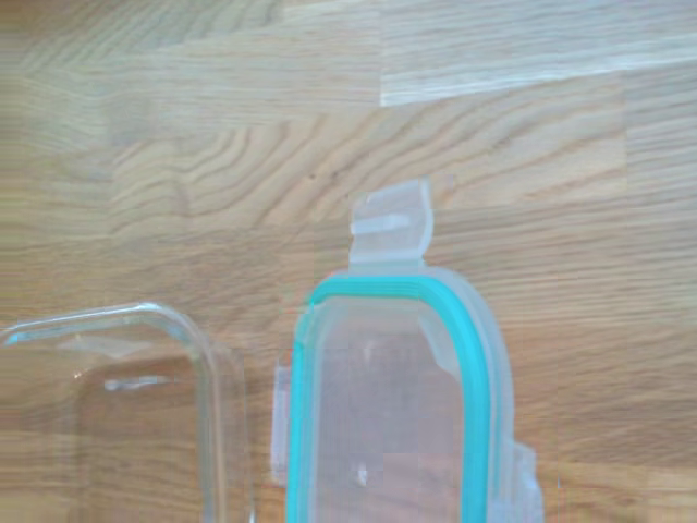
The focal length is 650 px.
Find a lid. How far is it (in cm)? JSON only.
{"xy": [374, 446], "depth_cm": 27.2}
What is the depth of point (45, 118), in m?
0.37
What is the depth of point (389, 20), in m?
0.30
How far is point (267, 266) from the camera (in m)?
0.30
